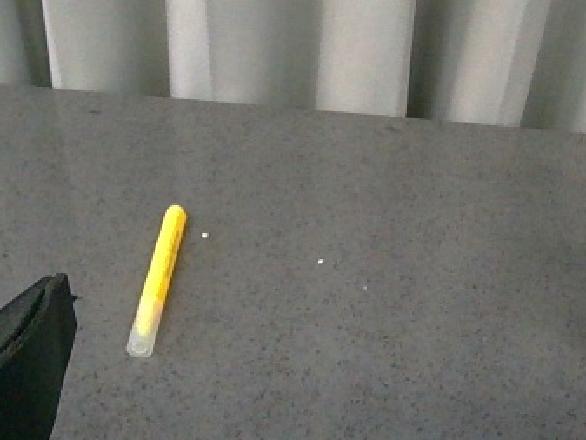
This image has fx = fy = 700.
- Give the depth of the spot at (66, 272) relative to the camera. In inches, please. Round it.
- About 18 in.
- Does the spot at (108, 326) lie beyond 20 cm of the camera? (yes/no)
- yes
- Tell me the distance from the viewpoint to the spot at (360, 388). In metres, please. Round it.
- It's roughly 0.41 m from the lens.
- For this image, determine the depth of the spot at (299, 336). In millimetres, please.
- The spot at (299, 336) sits about 436 mm away.
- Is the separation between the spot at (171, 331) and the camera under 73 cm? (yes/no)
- yes
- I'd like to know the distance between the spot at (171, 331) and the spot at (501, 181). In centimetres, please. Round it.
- Just about 31 cm.
